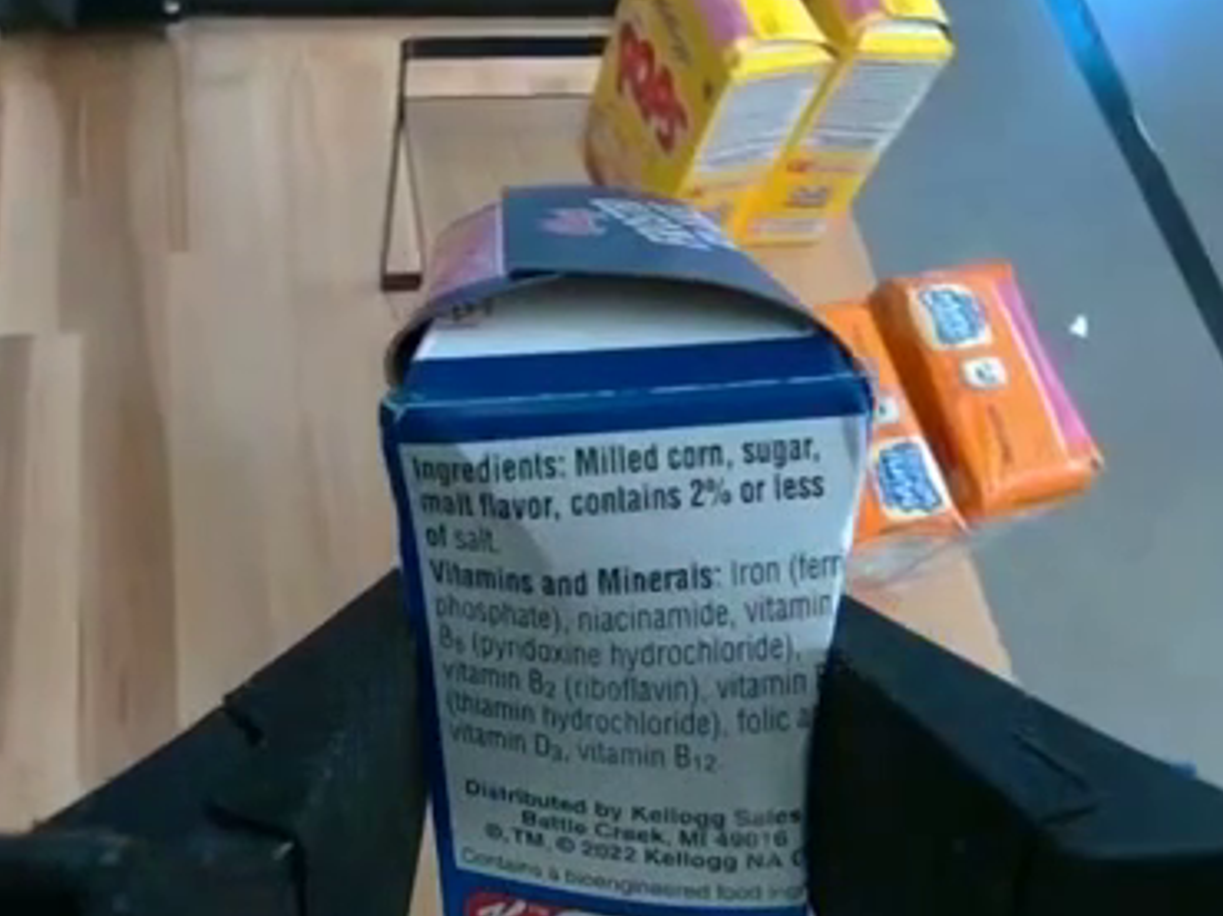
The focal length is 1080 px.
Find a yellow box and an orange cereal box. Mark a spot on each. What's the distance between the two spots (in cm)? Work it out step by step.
Yellow box: pixel (715, 71), depth: about 35.0 cm
Orange cereal box: pixel (913, 527), depth: about 28.1 cm
Difference across the image: about 14.7 cm
Depth difference = 35.0 - 28.1 = 6.9 cm
Total distance = sqrt(difference across the image^2 + depth difference^2) = sqrt(14.7^2 + 6.9^2) = 16.2 cm
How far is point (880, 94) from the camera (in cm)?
38.0
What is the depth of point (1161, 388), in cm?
176.5
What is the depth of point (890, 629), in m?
0.09
